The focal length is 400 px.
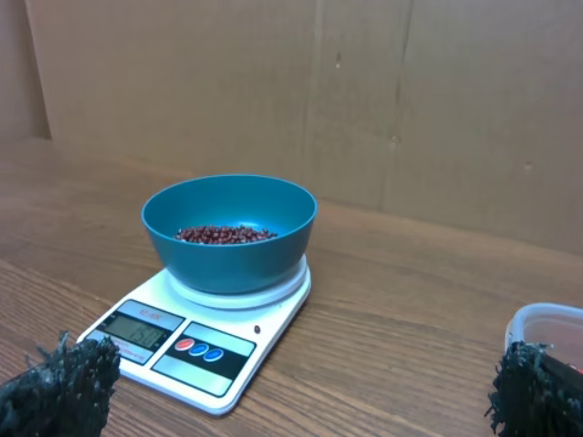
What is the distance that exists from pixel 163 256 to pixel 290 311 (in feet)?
0.412

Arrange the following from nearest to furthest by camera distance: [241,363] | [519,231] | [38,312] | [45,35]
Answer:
[241,363] < [38,312] < [519,231] < [45,35]

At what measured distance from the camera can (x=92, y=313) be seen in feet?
1.298

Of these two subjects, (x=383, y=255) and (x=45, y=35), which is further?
(x=45, y=35)

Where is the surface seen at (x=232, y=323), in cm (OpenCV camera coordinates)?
(-5.2, 9.3, 35.2)

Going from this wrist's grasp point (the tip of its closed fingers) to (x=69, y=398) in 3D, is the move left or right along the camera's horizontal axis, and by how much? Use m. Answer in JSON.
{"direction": "left", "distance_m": 0.048}

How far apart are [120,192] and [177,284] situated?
15.00 inches

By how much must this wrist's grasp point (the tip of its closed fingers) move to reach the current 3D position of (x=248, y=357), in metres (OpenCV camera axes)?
(-0.039, 0.078, 0.225)

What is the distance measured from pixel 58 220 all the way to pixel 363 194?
1.511 feet

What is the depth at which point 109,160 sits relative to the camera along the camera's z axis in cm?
83.7

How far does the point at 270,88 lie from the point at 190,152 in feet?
0.736

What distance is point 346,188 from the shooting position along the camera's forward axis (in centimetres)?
65.7

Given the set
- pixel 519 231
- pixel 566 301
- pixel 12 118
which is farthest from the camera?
pixel 12 118

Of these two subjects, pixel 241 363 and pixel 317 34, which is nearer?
pixel 241 363

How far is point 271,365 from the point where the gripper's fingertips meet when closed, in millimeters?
261

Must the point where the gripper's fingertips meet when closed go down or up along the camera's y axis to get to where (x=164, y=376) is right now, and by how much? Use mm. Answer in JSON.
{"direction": "down", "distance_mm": 87}

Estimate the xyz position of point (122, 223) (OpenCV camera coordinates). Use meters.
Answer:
(-0.241, 0.008, 0.574)

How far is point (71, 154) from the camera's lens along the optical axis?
0.874 m

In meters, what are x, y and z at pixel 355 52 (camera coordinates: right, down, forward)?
(0.094, -0.244, 0.573)

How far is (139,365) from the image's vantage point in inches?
12.49

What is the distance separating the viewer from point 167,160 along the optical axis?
81.7 cm

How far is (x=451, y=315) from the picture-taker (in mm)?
405

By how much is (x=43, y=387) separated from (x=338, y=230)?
518 millimetres

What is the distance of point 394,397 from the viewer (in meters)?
0.310

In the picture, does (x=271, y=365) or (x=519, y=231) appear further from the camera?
(x=519, y=231)

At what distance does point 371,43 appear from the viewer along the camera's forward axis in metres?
0.559

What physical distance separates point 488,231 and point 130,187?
0.596 metres
